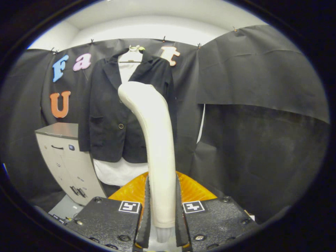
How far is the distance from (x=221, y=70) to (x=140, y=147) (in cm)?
79.7

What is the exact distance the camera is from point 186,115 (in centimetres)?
108.6

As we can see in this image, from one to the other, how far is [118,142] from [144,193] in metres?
0.453

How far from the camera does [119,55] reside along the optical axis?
44.4cm

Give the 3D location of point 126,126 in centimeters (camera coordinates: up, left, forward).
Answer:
(-0.2, 18.5, 48.1)

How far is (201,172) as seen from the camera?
103.8 cm

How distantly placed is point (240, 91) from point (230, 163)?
0.578m

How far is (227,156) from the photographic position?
75.2cm

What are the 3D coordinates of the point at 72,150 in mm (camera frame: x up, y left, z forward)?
(-158, 556, 460)

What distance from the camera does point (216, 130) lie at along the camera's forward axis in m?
0.913

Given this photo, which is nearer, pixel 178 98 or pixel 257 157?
pixel 257 157

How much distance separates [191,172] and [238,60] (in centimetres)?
129.5

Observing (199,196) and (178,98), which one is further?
(178,98)

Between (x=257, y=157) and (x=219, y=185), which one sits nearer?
(x=257, y=157)

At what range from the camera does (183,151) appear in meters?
1.152

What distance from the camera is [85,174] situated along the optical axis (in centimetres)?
51.7

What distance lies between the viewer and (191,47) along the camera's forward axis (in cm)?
94.0
